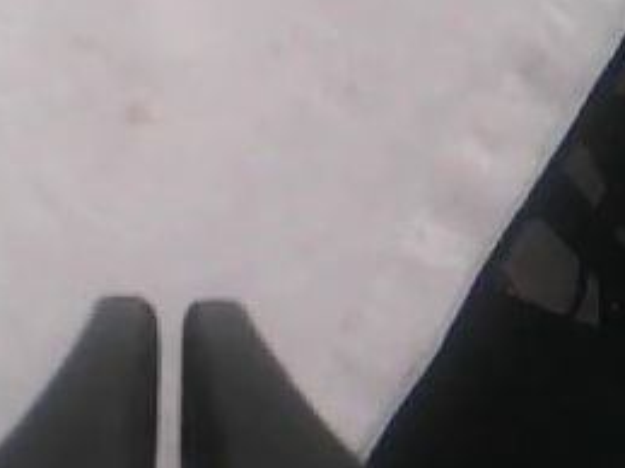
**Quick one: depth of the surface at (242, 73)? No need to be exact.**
Roughly 28 centimetres from the viewpoint.

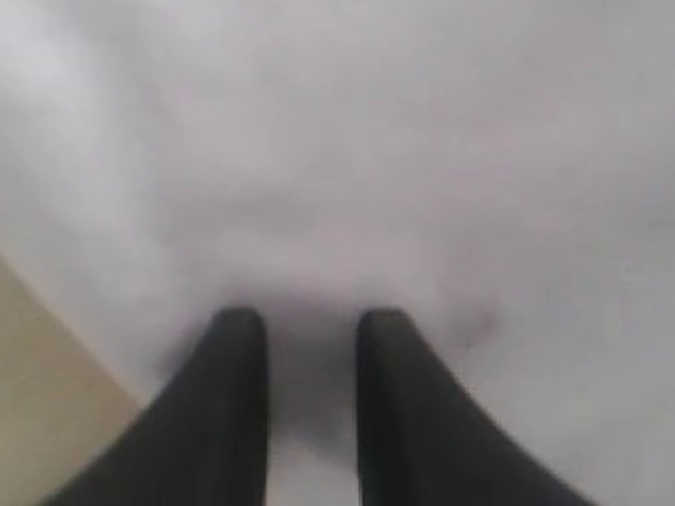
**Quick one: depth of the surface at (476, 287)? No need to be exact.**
Roughly 14 centimetres from the viewpoint.

